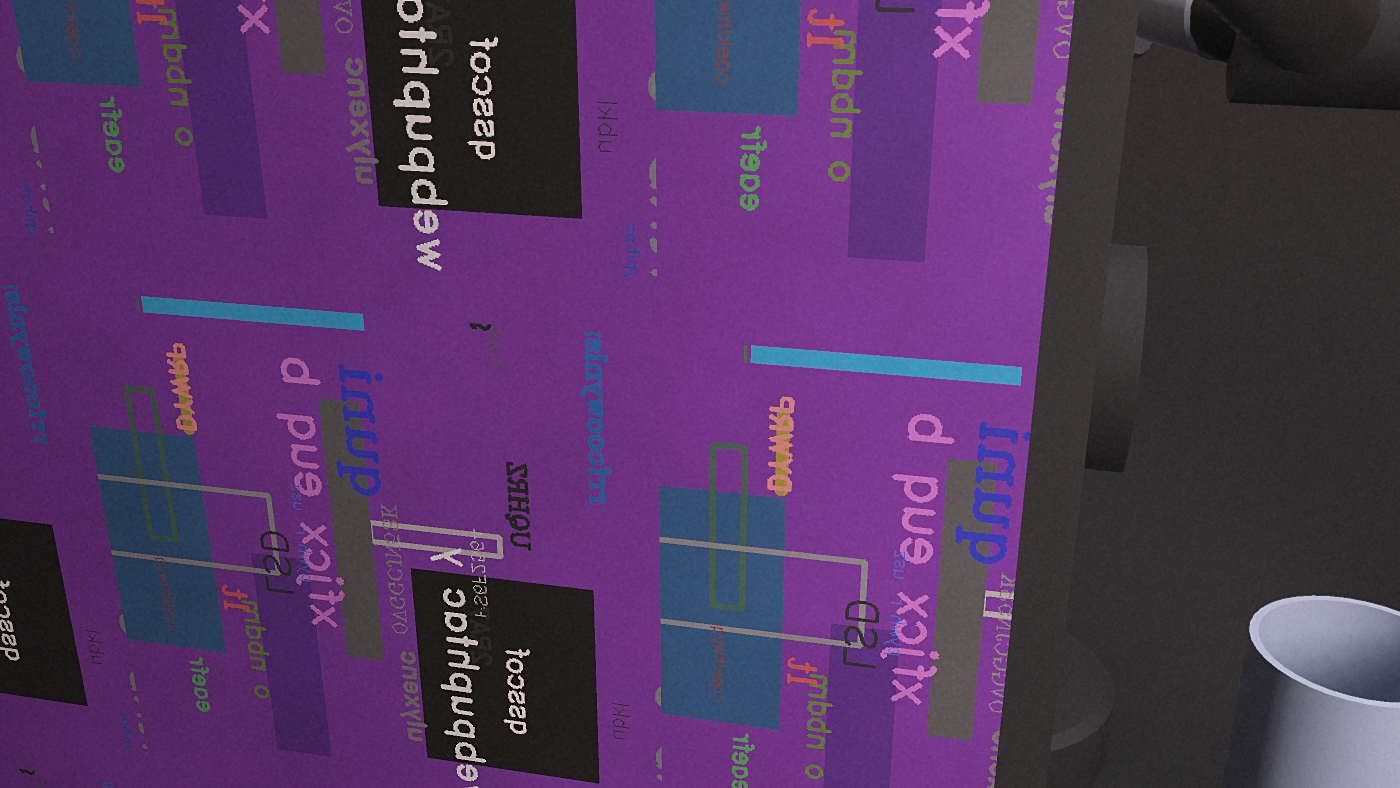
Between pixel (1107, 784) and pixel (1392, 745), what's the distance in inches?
5.1 inches.
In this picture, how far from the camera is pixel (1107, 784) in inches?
21.7 inches.
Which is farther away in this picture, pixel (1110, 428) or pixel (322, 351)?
Pixel (1110, 428).
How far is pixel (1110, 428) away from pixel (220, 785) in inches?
12.4 inches.
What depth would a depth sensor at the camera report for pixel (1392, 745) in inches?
17.5 inches.
